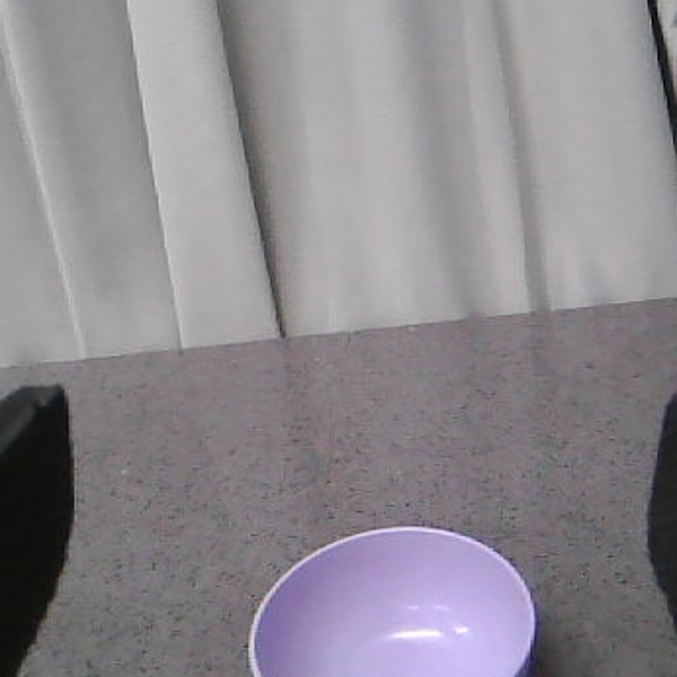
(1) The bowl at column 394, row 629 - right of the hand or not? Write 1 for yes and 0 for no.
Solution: 1
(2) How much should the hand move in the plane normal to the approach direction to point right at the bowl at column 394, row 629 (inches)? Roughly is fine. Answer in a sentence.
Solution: The sideways and vertical offset from the gripper's axis to the bowl at column 394, row 629 is 1 inch to the right and 12 inches down.
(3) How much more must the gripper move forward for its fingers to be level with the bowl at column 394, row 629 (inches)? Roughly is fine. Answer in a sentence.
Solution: The approach depth from the fingertips to the bowl at column 394, row 629 is about 12 inches.
